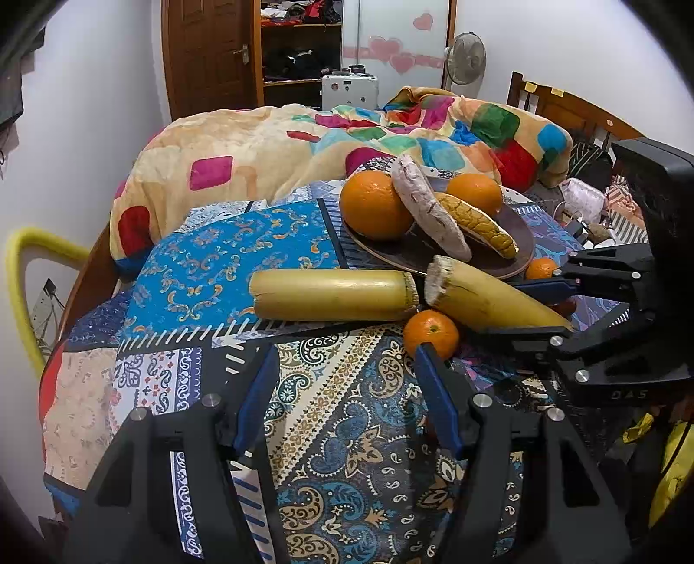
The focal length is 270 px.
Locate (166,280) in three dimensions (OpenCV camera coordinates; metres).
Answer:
(-0.170, 0.000, 0.209)

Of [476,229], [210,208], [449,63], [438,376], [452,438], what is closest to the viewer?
[452,438]

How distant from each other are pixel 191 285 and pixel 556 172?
0.925 metres

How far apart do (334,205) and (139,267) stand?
1.553 feet

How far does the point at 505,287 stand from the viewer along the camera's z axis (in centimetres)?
14.1

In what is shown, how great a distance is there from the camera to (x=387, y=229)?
207 millimetres

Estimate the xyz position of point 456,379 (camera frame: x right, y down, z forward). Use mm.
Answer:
(39, 36, 85)

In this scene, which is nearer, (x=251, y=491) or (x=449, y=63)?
(x=251, y=491)

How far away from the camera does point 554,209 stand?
61.9 centimetres

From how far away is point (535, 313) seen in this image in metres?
0.135

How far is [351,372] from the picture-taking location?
15.1 centimetres

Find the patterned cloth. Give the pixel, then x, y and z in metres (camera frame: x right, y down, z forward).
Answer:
(347, 434), at (0.000, 0.081, 0.124)

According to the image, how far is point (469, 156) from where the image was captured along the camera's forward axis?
0.550 m

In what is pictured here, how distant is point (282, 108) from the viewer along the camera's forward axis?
0.796 metres

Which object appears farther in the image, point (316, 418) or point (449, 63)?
point (449, 63)

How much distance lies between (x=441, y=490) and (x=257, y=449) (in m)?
0.098

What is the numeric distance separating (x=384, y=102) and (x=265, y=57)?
1012mm

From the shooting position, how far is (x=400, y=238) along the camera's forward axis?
0.768ft
